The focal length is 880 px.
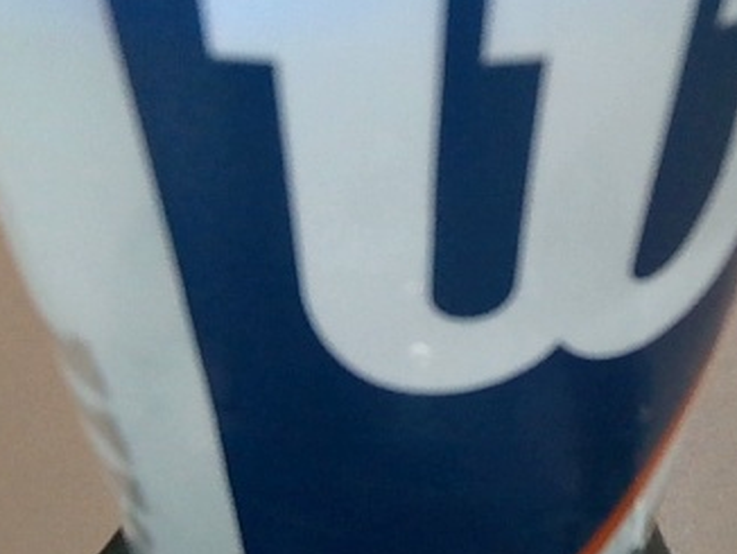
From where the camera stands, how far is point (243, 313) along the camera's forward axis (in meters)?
0.070

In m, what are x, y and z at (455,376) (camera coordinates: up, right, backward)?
(-0.008, 0.007, -0.074)

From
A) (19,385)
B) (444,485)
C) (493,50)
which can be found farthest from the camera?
(19,385)

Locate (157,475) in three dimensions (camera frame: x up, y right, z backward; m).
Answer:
(-0.019, -0.020, -0.089)

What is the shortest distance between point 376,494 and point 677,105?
0.044 metres

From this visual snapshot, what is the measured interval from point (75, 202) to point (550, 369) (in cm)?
4.1

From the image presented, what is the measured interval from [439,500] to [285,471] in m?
0.015

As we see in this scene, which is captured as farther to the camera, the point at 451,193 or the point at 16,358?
the point at 16,358

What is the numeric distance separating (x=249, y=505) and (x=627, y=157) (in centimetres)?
4.8

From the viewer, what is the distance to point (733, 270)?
97mm

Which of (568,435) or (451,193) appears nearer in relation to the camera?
(451,193)

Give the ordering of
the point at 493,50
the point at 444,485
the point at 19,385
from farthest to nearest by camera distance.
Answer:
the point at 19,385 → the point at 444,485 → the point at 493,50

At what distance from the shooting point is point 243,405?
0.252ft

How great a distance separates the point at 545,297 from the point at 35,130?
0.134 feet

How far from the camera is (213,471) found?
0.277 feet

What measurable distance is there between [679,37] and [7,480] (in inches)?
8.69

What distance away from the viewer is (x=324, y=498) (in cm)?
8.3

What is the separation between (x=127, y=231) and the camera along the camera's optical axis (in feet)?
0.221

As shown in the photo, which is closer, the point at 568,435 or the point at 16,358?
the point at 568,435

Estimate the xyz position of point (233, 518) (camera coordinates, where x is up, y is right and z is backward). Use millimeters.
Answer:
(-23, -13, -89)

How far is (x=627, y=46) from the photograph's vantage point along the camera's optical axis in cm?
5.9

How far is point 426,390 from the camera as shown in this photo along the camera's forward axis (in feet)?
0.245

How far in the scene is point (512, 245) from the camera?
67 millimetres
